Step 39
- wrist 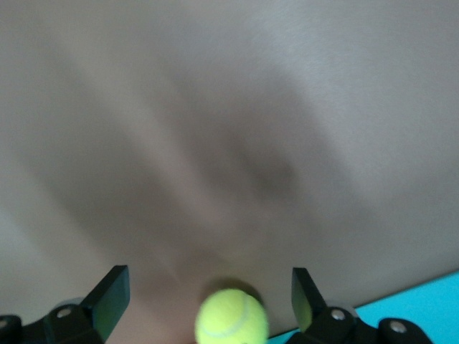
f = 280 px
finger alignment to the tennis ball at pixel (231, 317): 1 cm to the right, 8 cm down
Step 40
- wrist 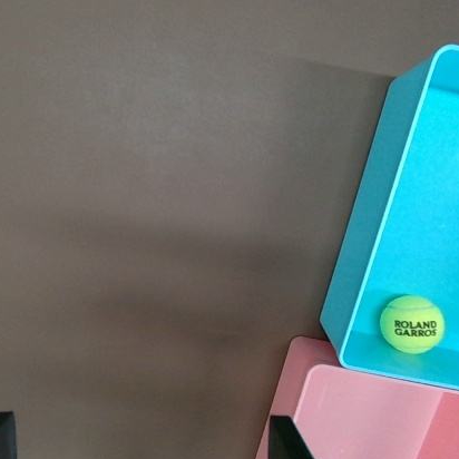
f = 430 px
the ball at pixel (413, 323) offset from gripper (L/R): 29 cm to the right
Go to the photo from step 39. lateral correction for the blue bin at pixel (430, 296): 20 cm to the right
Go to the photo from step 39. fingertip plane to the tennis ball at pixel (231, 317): 7 cm
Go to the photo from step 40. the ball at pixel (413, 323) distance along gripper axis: 32 cm
